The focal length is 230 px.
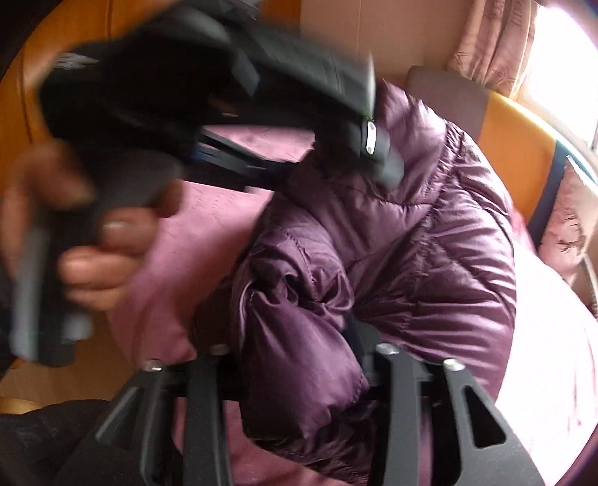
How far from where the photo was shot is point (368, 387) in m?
0.074

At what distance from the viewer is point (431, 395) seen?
6.7 centimetres

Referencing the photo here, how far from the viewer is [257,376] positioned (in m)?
0.077

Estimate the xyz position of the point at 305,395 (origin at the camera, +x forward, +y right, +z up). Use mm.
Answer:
(69, 2, -49)

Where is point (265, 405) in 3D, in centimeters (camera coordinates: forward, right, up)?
(7.2, -1.2, -5.7)

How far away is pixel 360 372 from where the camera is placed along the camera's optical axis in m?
0.079

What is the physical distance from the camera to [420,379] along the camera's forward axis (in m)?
0.070

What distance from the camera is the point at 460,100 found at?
0.656 m

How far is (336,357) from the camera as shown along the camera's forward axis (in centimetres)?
8.0

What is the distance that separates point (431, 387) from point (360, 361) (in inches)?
1.29

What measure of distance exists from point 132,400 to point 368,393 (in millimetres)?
89

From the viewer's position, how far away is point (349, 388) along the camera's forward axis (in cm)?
7.4

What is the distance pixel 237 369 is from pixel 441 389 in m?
0.081

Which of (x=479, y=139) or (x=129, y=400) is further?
(x=479, y=139)

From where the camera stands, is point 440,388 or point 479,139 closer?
point 440,388

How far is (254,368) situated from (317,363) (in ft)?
0.079

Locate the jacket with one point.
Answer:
(429,243)
